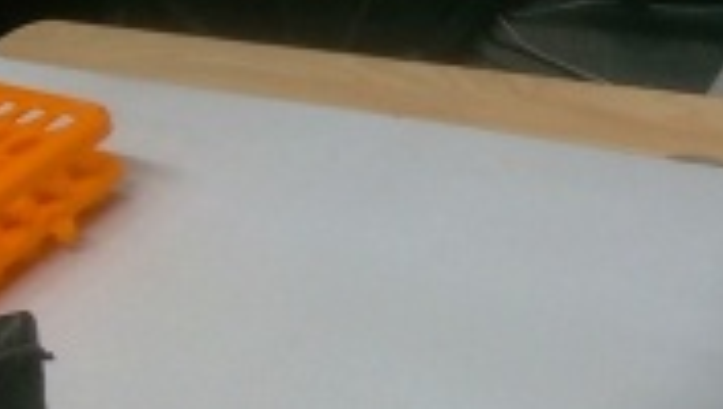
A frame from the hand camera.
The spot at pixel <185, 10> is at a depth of 1.725 m.
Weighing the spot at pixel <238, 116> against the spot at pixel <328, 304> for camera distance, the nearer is the spot at pixel <328, 304>.
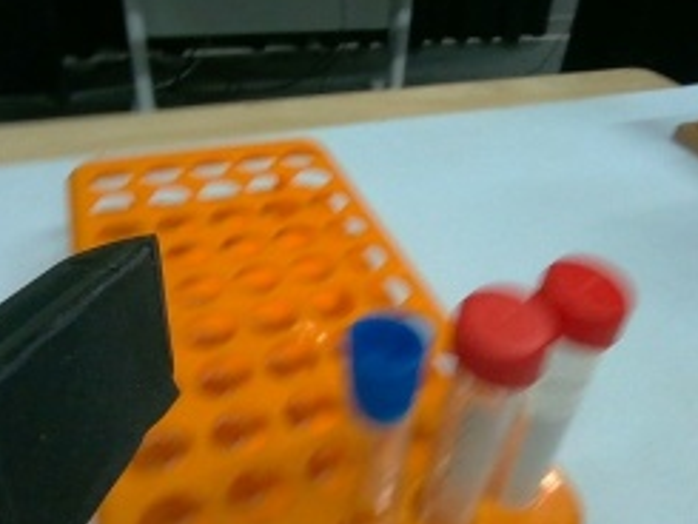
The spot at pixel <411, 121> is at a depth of 0.478 m.
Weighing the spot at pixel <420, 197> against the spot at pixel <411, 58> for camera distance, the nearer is the spot at pixel <420, 197>.
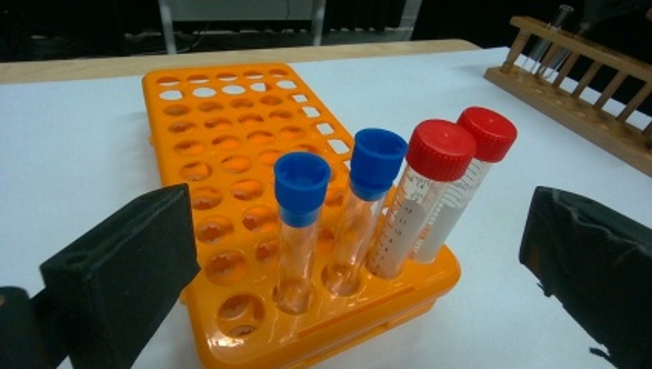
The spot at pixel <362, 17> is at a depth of 2.405 m.
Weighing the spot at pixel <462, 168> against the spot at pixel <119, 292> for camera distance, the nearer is the spot at pixel <119, 292>.
